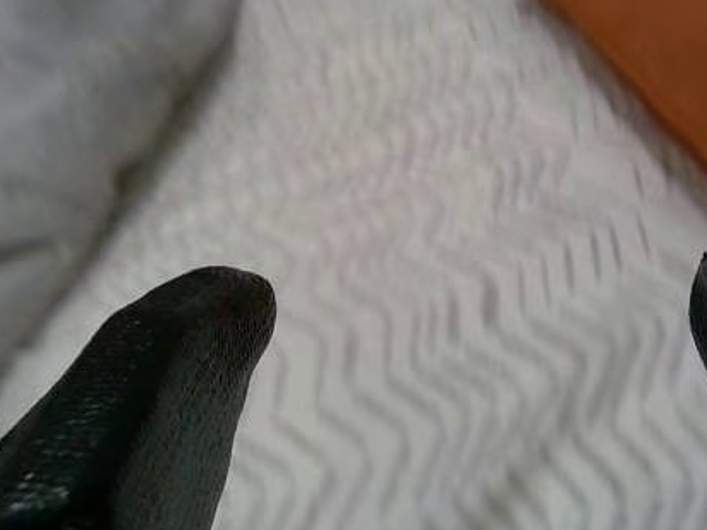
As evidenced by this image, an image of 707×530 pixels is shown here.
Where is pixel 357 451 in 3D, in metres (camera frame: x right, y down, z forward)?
(0.003, 0.090, 0.340)

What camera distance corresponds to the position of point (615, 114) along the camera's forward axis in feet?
1.43

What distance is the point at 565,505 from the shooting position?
0.998 ft

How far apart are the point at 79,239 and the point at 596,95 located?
34.6cm

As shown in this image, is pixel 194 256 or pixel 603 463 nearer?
pixel 603 463

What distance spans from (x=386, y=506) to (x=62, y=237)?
0.26 m

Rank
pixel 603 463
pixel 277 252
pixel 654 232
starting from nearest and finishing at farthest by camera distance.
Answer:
pixel 603 463 < pixel 654 232 < pixel 277 252

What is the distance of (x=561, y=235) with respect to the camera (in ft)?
1.27

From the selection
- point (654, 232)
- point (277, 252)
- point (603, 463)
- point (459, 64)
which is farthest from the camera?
point (459, 64)

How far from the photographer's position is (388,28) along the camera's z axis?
56.2cm

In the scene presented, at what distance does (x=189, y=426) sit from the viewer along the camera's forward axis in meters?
0.08

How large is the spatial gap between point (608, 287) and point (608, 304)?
1.1 centimetres

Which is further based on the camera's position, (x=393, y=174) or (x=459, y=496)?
(x=393, y=174)

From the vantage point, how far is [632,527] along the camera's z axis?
0.29 m

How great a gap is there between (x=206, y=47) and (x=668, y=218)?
0.37m

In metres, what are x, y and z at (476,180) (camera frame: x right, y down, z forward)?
(0.077, -0.053, 0.431)

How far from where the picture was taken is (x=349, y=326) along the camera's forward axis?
38.6 cm

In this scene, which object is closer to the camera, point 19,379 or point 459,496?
point 459,496

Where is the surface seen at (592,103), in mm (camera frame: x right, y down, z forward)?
(160, -108, 446)

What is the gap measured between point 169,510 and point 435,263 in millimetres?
333

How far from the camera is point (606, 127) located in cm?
42.9

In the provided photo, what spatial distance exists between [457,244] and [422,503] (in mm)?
149

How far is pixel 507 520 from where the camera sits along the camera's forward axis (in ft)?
1.00
